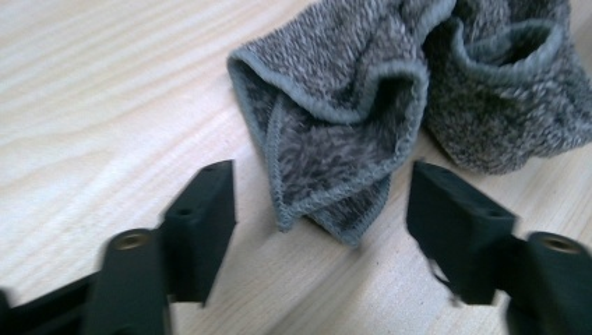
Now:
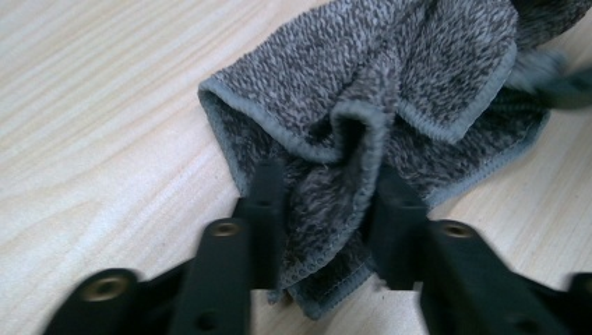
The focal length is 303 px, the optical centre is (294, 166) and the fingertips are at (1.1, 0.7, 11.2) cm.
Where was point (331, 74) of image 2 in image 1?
[346, 45]
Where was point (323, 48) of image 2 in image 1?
[343, 25]
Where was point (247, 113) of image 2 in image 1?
[277, 84]
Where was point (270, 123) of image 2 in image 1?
[297, 92]
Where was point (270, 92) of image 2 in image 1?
[298, 67]
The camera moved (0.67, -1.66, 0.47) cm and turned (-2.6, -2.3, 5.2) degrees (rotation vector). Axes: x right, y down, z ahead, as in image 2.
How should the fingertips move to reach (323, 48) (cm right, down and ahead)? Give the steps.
Match in image 1: (343, 25)
Lens distortion: small
Corrected for the turn = (343, 25) rotated by (2.6, 2.3, -5.2) degrees = (343, 2)
Disparity in y = 2 - 48 = -46 px
Pixels from centre = 2 - 166 = -164 px
Depth = (focal length * move down - pixels from centre * move ahead) / disparity = (303 * (-1.66) - (-164) * 0.47) / (-46) = (-502.98 - (-77.08)) / (-46) = -425.9 / (-46) = 9.3 cm
Right of the camera = (x - centre x) * depth / focal length = (323 - 294) * 9.3 / 303 = 0.9 cm
Down from the camera = (y - centre y) * depth / focal length = (48 - 166) * 9.3 / 303 = -3.6 cm
Offset = (right, down, depth) - fingertips = (0.9, -3.6, 9.3) - (1.1, 0.7, 11.2) = (-0.2, -4.3, -1.9) cm
Would closing now pinch that exact spot? no
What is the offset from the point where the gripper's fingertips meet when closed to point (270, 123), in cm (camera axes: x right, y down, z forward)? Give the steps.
Match in image 1: (297, 92)
Lens distortion: small
Corrected for the turn = (297, 92) rotated by (2.6, 2.3, -5.2) degrees = (302, 77)
Disparity in y = 77 - 123 = -46 px
Pixels from centre = 77 - 166 = -89 px
Depth = (focal length * move down - pixels from centre * move ahead) / disparity = (303 * (-1.66) - (-89) * 0.47) / (-46) = (-502.98 - (-41.83)) / (-46) = -461.15 / (-46) = 10.0 cm
Right of the camera = (x - centre x) * depth / focal length = (270 - 294) * 10.0 / 303 = -0.8 cm
Down from the camera = (y - centre y) * depth / focal length = (123 - 166) * 10.0 / 303 = -1.4 cm
Offset = (right, down, depth) - fingertips = (-0.8, -1.4, 10.0) - (1.1, 0.7, 11.2) = (-1.9, -2.1, -1.2) cm
Would closing now pinch that exact spot? no
